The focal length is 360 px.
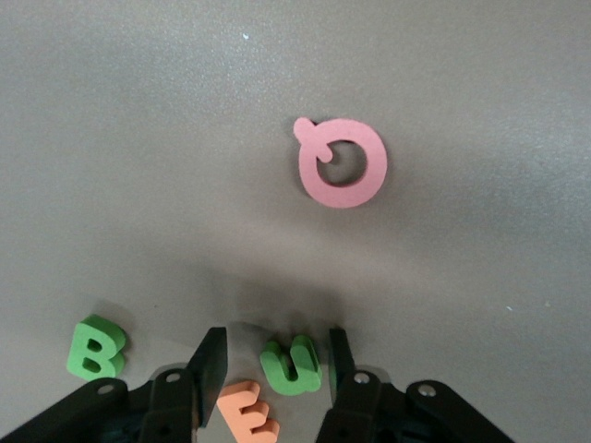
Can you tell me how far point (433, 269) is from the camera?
144 mm

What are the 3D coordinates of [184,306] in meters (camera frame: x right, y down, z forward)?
(-0.053, 0.038, 0.165)

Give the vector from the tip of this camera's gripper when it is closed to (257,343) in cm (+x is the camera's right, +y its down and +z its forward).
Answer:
(-0.9, -0.8, 0.0)

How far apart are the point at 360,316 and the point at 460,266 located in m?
0.046

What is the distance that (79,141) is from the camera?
0.150m

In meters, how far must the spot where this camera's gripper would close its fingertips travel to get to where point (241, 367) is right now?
0.018

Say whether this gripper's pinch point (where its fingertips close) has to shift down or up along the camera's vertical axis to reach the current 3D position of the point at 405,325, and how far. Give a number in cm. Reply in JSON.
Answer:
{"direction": "up", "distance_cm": 2.0}

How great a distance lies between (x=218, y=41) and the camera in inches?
5.23

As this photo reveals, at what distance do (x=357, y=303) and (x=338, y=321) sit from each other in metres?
0.012

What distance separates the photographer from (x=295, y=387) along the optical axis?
0.158 m

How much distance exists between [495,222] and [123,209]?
0.504ft

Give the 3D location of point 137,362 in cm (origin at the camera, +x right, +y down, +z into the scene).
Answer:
(-8.0, 6.8, 17.7)

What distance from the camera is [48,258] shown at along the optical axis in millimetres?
168

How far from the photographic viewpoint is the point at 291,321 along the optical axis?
0.159 m

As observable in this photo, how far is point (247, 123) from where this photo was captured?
0.139 m

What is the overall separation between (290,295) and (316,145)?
66mm

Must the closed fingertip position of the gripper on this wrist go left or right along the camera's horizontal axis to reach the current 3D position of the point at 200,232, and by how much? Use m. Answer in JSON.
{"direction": "left", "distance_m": 0.032}

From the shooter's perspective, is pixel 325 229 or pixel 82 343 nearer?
pixel 325 229

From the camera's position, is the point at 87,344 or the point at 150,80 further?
the point at 87,344

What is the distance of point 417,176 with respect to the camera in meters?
0.136

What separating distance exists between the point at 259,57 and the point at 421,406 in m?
0.128

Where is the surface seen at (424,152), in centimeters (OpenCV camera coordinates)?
(4.7, -2.7, 13.3)

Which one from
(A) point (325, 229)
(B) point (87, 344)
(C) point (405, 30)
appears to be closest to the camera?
(C) point (405, 30)

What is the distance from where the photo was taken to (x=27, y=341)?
182 millimetres

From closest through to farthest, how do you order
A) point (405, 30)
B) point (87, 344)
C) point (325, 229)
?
point (405, 30), point (325, 229), point (87, 344)

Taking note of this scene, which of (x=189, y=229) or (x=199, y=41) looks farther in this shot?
(x=189, y=229)

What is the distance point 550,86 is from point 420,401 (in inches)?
4.47
